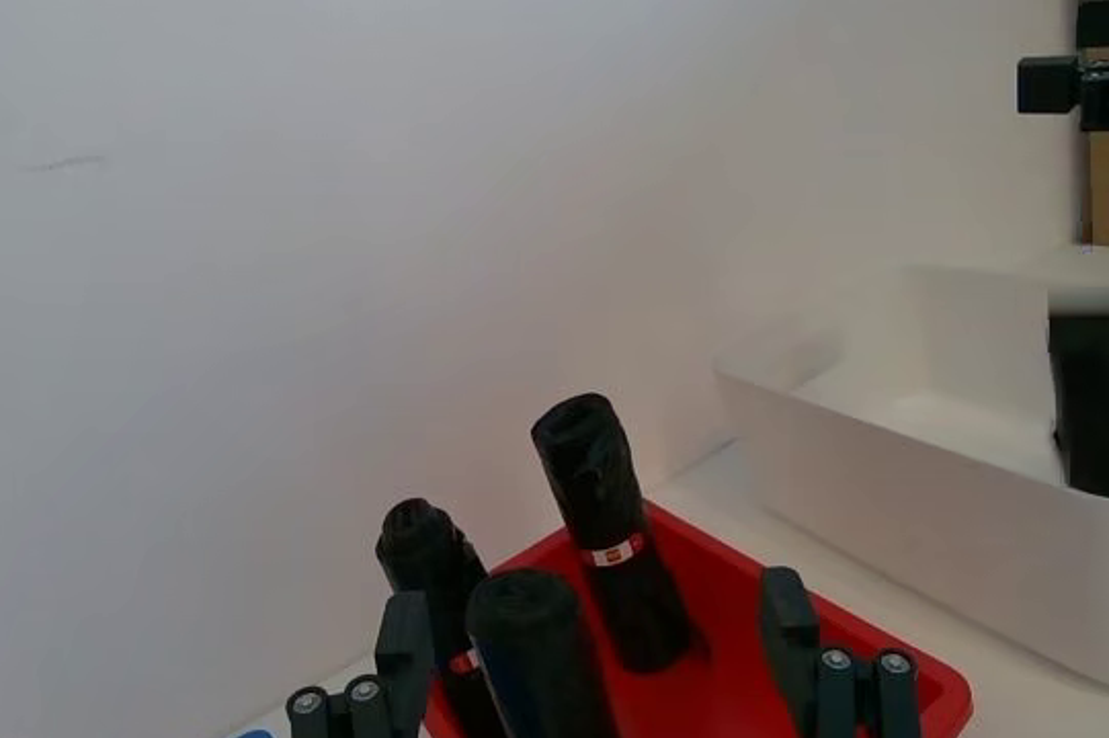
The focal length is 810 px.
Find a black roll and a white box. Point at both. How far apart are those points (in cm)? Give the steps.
Black roll: at (583, 445), depth ~ 39.3 cm
White box: at (970, 521), depth ~ 38.3 cm
Difference in the image plane ~ 18.8 cm
Depth difference = 39.3 - 38.3 = 1.0 cm
Total distance = sqrt(difference in the image plane**2 + depth difference**2) = sqrt(18.8**2 + 1.0**2) = 18.8 cm
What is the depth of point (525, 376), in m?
0.57
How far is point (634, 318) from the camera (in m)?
0.60
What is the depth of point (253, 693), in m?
0.51
